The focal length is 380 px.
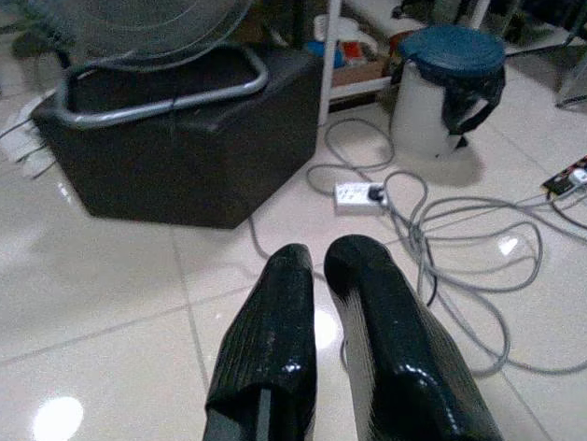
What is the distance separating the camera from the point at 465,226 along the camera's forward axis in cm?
100.3

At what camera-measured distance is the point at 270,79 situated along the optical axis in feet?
2.773

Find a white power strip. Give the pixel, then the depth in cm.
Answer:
(359, 194), 101.4 cm

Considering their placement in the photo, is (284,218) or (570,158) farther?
(570,158)

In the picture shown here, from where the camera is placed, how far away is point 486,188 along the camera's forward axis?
1.099 metres

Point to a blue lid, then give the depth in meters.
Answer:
(452, 49), 0.964 meters

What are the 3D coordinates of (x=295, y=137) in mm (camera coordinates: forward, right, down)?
(1012, 5, -217)

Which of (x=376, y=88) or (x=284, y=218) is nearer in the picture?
(x=284, y=218)

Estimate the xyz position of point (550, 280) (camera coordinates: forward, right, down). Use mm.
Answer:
(899, 606, 142)

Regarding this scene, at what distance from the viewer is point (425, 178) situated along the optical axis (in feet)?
3.673

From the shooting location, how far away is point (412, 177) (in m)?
1.122

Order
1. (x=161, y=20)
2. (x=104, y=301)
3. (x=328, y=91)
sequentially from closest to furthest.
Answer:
(x=161, y=20) < (x=104, y=301) < (x=328, y=91)

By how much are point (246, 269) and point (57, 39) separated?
22.56 inches

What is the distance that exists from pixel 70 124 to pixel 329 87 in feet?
2.447

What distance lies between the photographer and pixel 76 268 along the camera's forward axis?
0.890 m

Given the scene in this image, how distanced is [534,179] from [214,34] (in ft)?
3.218

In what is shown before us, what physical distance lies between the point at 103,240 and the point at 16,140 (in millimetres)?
495

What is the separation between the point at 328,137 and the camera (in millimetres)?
1234

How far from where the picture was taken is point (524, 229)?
3.282 feet
